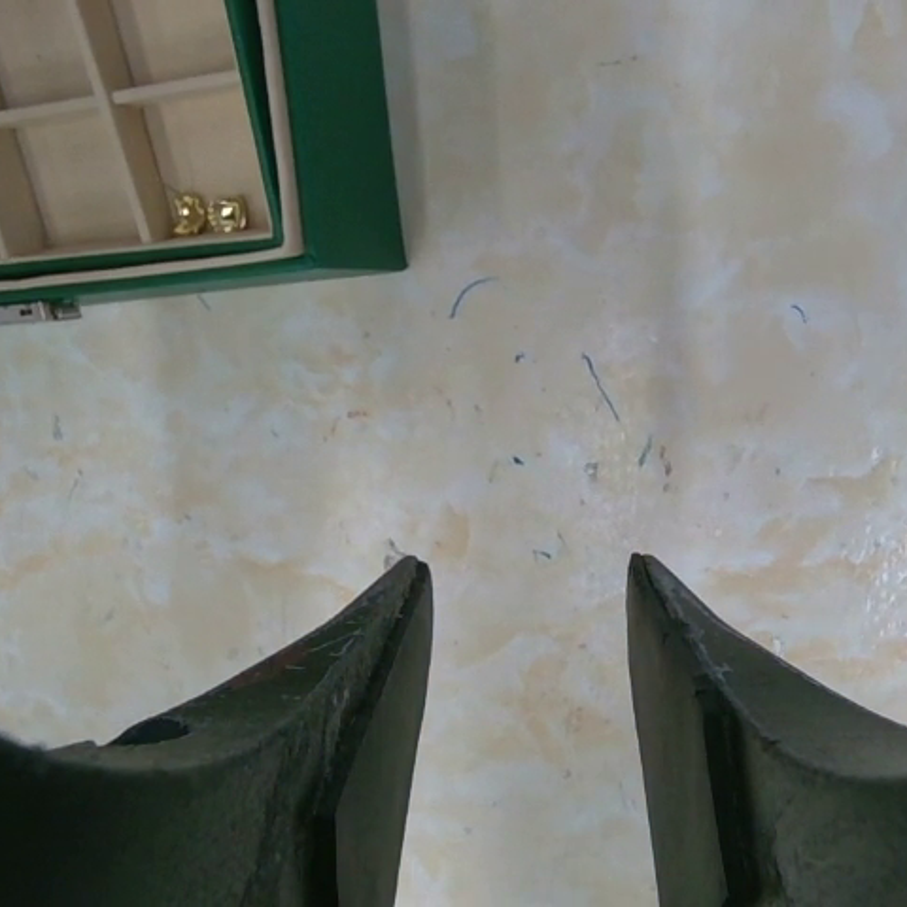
how far sideways is the gold stud at (229, 216) from the tool tip
A: right: 91 mm B: left: 91 mm
=> B
